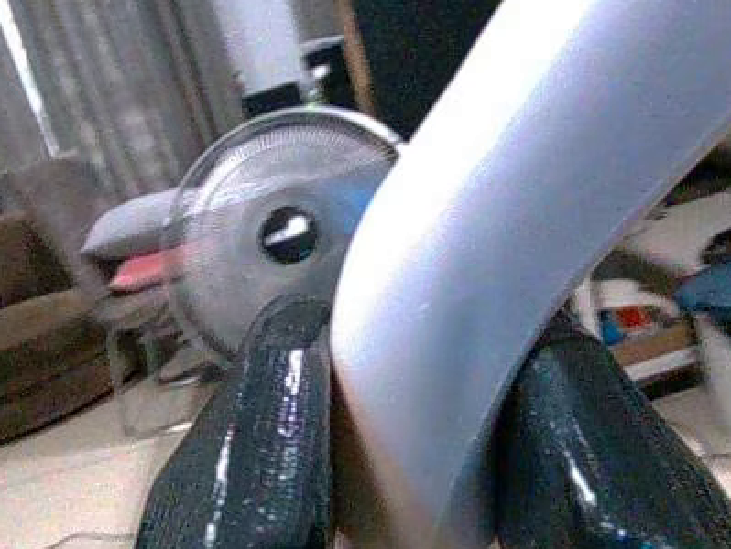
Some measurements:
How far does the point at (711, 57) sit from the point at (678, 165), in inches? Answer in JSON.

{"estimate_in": 0.4}

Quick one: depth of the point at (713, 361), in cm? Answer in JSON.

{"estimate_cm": 126.8}

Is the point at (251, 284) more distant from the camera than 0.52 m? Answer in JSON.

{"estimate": true}

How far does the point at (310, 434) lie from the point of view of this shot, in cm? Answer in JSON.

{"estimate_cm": 6.6}

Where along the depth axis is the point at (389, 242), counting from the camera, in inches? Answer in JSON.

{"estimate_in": 2.9}

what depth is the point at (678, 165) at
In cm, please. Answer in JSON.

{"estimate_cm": 7.0}

